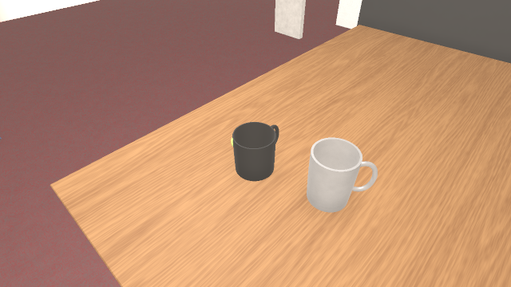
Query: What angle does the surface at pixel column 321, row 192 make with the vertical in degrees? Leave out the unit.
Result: 2
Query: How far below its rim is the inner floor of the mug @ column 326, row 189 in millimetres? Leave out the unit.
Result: 123
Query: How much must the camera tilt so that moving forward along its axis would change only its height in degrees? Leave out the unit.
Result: 50
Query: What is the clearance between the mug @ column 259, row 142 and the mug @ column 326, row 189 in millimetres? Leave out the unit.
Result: 87
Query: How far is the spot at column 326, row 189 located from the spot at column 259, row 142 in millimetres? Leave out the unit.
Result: 224
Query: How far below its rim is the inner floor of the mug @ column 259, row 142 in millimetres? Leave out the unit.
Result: 98
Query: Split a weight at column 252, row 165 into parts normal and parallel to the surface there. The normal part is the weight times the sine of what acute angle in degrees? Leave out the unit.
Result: 1
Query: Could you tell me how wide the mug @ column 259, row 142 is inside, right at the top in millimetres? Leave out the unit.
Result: 92
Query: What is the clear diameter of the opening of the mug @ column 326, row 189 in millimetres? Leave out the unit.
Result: 88
